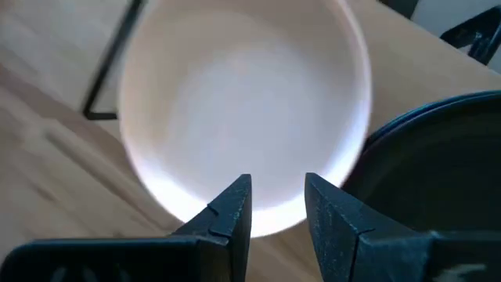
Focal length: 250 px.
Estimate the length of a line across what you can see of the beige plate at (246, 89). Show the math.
Physical size ≈ 18.7 cm
Opposite edges: (120, 118), (369, 118)
Apparent size = 369 - 120 = 249 px
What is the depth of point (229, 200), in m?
0.077
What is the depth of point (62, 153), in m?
0.460
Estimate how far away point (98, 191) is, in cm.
45.2
